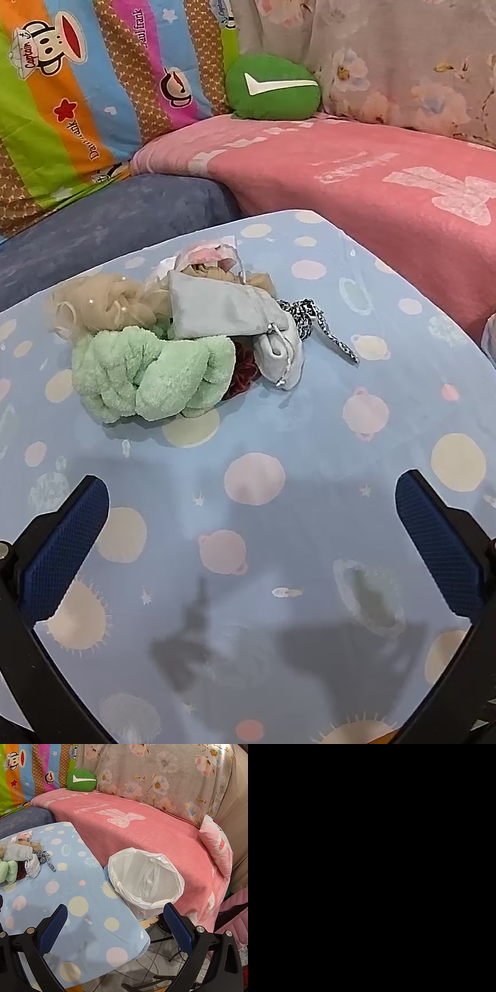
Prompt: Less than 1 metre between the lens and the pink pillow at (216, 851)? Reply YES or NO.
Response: YES

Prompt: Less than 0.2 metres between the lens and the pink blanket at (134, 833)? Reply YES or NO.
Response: NO

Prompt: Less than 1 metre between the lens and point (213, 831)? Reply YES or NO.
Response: YES

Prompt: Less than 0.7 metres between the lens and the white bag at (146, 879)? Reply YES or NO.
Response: YES

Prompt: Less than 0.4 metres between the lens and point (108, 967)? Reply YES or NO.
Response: YES

